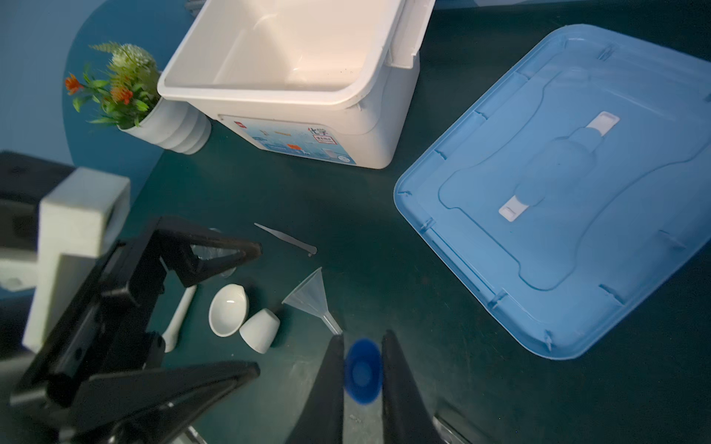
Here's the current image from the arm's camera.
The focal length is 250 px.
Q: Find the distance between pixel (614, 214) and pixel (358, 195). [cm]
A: 28.9 centimetres
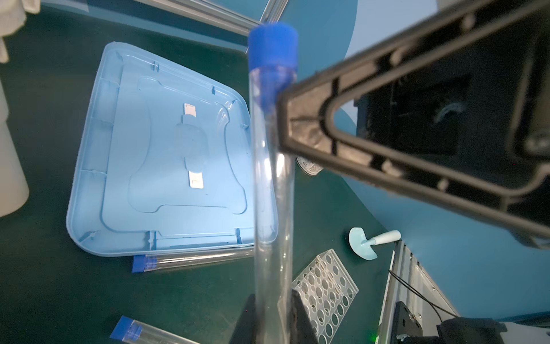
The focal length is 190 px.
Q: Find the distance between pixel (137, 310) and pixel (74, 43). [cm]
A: 35.9 centimetres
